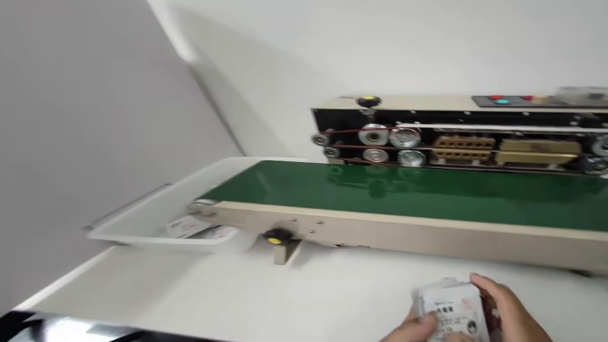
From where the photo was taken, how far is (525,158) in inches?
9.06

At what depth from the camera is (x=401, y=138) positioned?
1.016 feet

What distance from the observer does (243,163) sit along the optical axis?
0.61m

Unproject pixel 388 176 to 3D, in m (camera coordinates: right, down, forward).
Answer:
(0.154, 0.013, 0.385)

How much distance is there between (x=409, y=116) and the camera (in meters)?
0.33

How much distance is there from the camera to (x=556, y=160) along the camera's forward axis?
20.7 centimetres

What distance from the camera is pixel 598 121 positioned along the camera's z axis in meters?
0.17

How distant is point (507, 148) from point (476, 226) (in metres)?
0.18

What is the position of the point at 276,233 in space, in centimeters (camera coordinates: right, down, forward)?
(-3.4, 11.6, 33.7)

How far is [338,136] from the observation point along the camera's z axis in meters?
0.42

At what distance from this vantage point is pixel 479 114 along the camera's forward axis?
259 mm

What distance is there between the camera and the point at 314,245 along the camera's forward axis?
1.285 ft

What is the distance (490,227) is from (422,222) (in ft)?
0.25

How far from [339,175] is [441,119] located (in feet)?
0.78

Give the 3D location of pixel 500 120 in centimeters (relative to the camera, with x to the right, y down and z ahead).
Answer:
(29.8, -10.9, 24.8)
